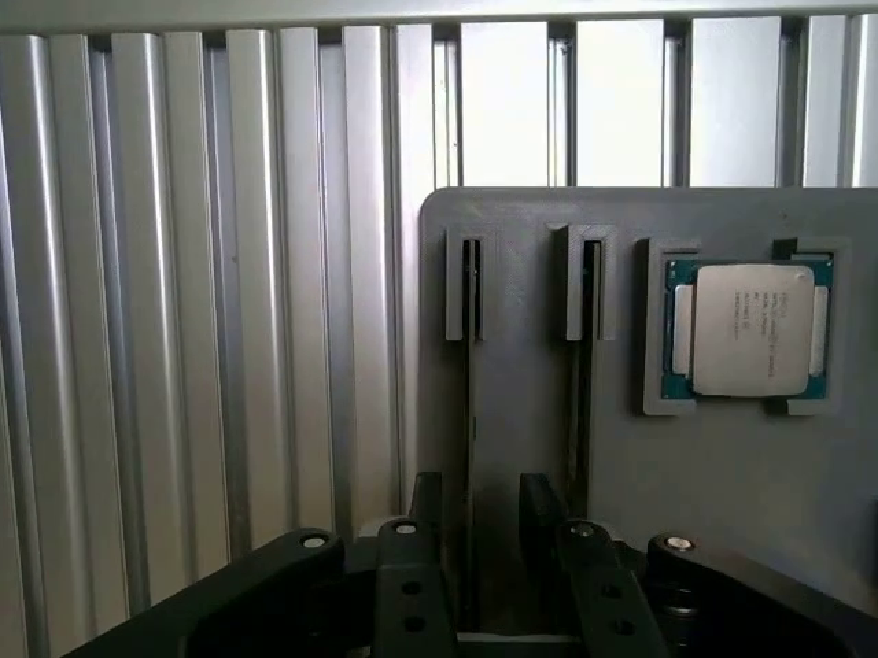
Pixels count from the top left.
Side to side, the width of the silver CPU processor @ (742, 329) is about 5 cm.
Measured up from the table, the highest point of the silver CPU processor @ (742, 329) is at 2 cm.
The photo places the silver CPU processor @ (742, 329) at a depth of 17 cm.
